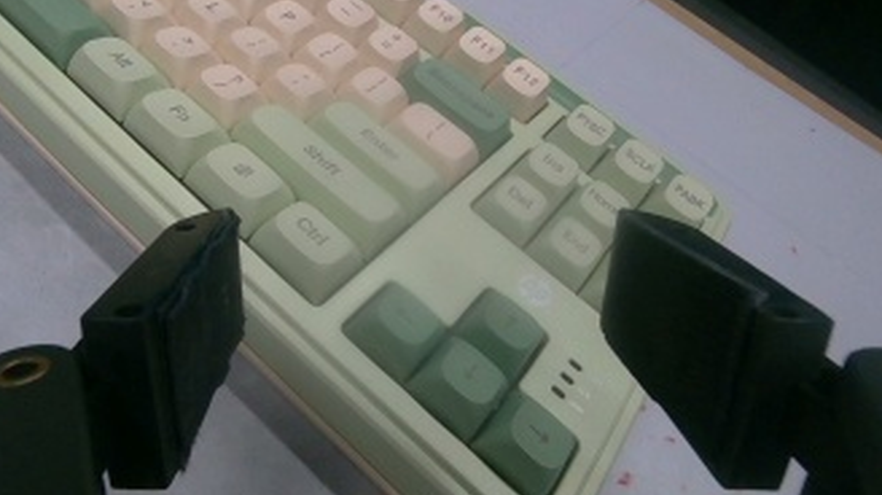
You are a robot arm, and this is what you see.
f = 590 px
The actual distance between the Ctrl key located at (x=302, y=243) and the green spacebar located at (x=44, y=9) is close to 4 in.
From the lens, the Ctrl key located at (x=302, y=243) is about 5 in away.
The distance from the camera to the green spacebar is 6 in.
